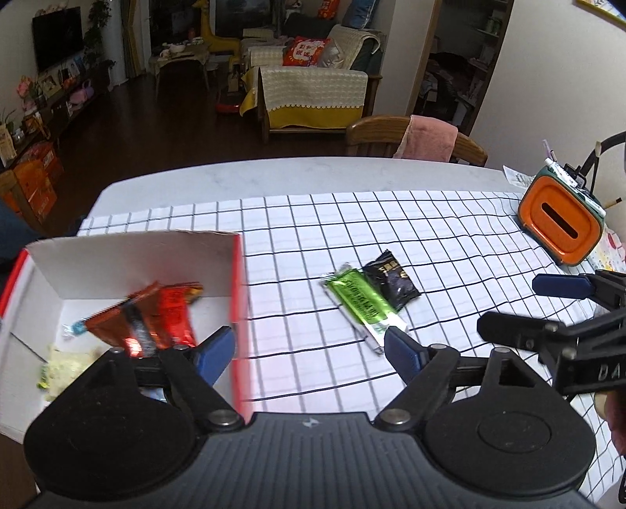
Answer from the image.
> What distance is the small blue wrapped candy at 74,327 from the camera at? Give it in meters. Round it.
It's 0.27 m away.
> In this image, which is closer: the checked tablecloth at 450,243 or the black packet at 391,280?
The black packet is closer.
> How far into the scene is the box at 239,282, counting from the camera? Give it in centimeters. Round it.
Close to 24 cm.
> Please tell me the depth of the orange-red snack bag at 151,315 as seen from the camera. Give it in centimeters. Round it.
Maybe 23 cm.
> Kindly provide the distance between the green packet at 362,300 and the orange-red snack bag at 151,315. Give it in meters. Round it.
roughly 0.23 m
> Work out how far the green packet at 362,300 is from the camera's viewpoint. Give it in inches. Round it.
13 in.
